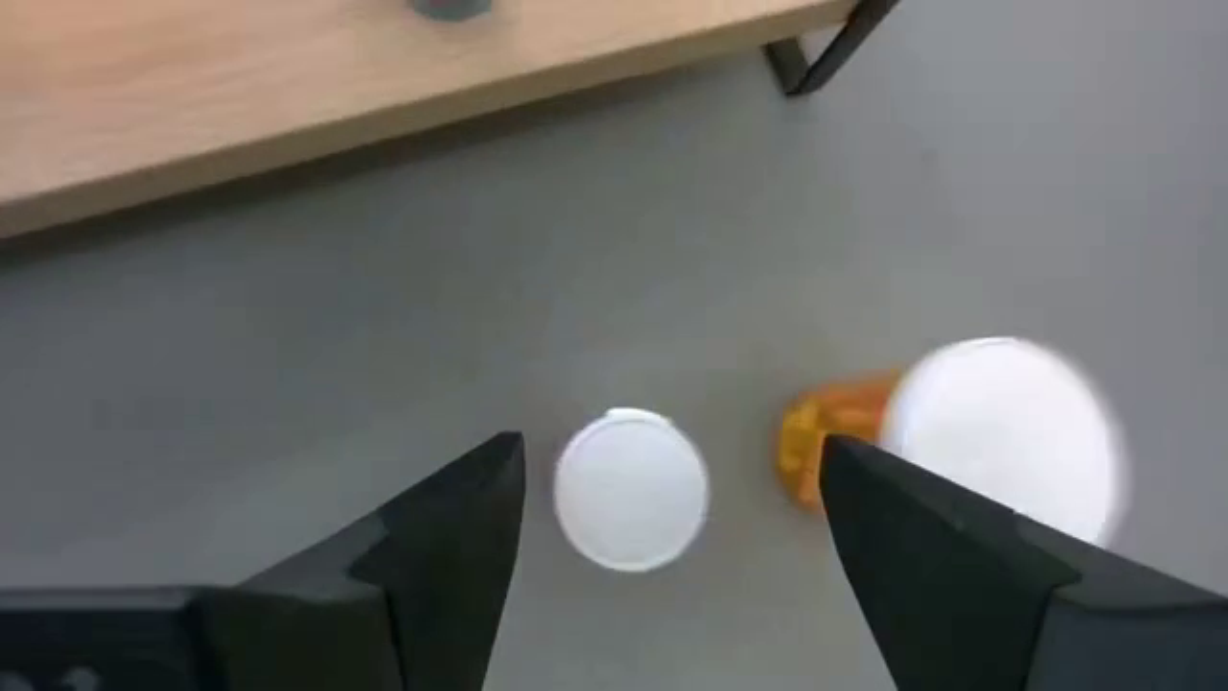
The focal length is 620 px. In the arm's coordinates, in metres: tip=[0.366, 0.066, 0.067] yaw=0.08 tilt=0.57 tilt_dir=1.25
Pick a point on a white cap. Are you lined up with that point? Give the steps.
White cap: pixel (628, 473)
Spot straight below the gripper: (673, 460)
Gap right in the image ≈ -0.007 m
Gap up in the image ≈ -0.002 m
Image right, in the arm's axes = (cos(yaw), sin(yaw)) = (cos(0.08), sin(0.08)) = (0.997, 0.080)
Image up, in the arm's axes = (-sin(yaw), cos(yaw)) = (-0.080, 0.997)
Move = gap right * image right + gap up * image up = -0.007 * (0.997, 0.080) + (-0.002) * (-0.080, 0.997) = (-0.007, -0.003) m
New position = tip + move = (0.366, 0.066) + (-0.007, -0.003) = (0.359, 0.063) m
Length of the move = sqrt((-0.007)^2 + (-0.003)^2) = 0.008 m
Lined up (within 0.02 m)? 0.008 < 0.02, so yes
